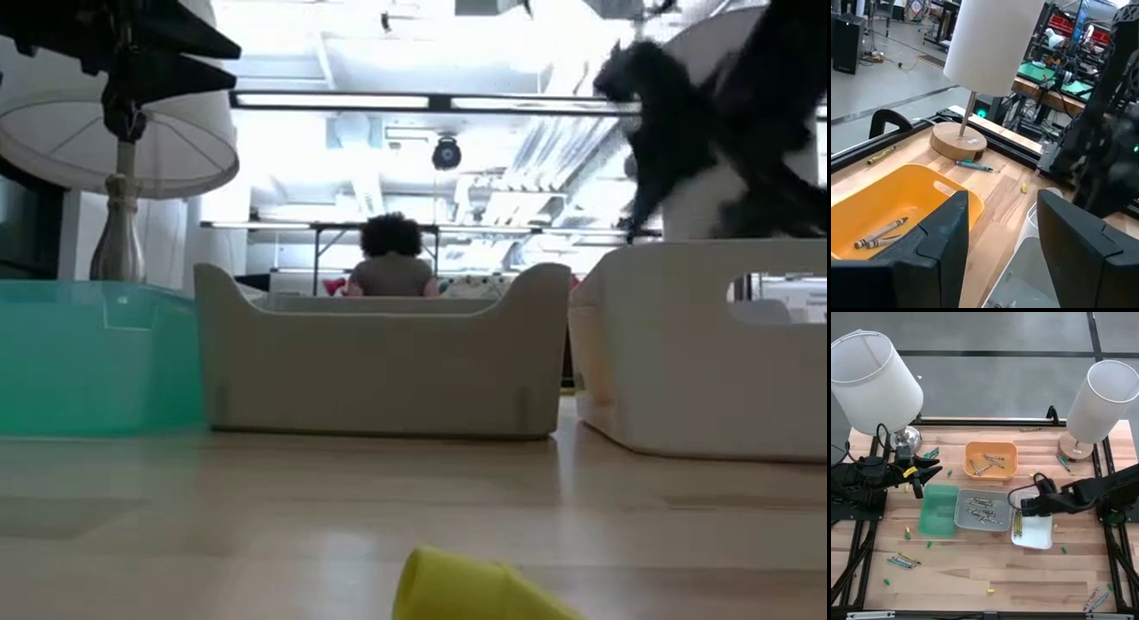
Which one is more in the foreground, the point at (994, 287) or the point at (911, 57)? the point at (994, 287)
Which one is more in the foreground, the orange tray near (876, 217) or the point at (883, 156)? the orange tray near (876, 217)
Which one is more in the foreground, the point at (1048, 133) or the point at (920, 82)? the point at (1048, 133)
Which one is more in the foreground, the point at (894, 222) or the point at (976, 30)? the point at (894, 222)
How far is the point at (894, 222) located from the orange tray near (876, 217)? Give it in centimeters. 3.0 cm
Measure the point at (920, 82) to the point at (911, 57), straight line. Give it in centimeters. 129.5 cm
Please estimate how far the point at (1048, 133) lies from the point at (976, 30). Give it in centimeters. 228.7 cm
